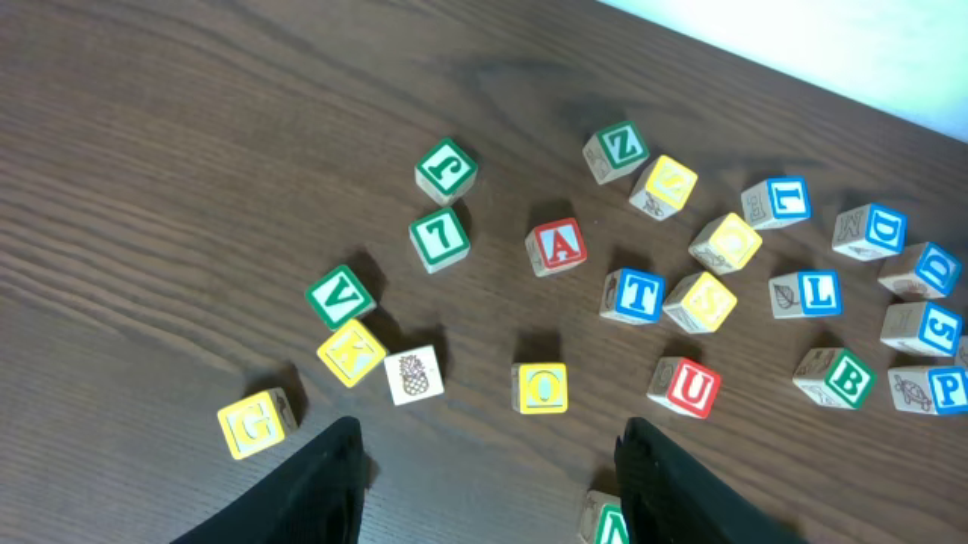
Question: Determine whether the yellow cube near 667,180 is within 0.1 metres of the end-effector fingertips. Write 1 for yes and 0 for no.
Answer: 0

Question: how far do I still have to push forward to be even with the yellow-faced cube near 351,354
Use m. Round it.
Answer: 0.17 metres

Question: On which side, left or right, of the fingers is the yellow-faced cube near 351,354?
Answer: left

Question: Determine the left-right offset of the pineapple-picture cube near 415,378 from the fingertips. Use m. Round it.
Answer: left 0.04 metres

